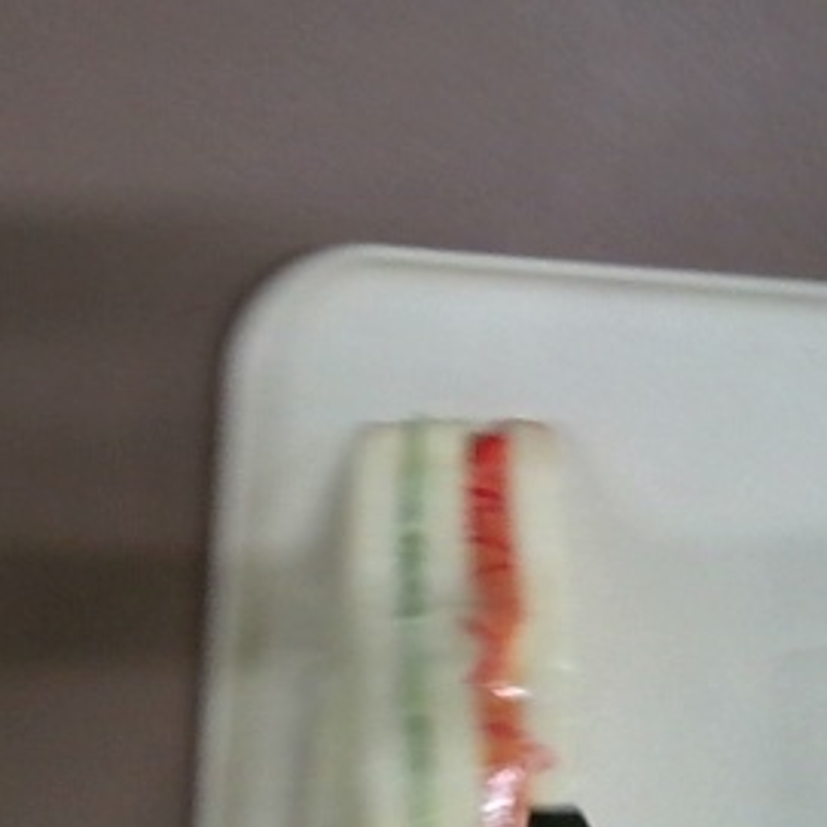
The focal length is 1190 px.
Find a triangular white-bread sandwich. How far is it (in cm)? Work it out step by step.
Position in the image: (434, 740)
Edge pixels: (316, 743), (551, 753)
Apparent size = √((551 − 316)² + (753 − 743)²) = 235 px
True size ≈ 6.1 cm
Depth = focal length × true size ÷ apparent size = 1190 × 6.1 ÷ 235 = 30.9 cm
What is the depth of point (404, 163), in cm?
29.8
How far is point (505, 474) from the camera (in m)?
0.306
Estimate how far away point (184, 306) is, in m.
0.300
